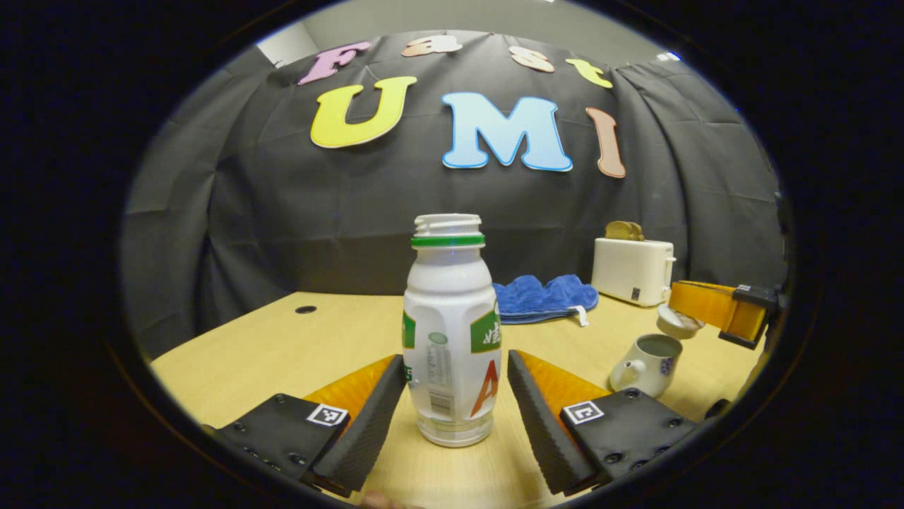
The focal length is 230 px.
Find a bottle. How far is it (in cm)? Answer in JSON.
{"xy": [450, 317], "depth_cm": 10.1}
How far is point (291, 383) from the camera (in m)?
0.193
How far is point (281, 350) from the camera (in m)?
0.268
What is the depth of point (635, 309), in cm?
37.6
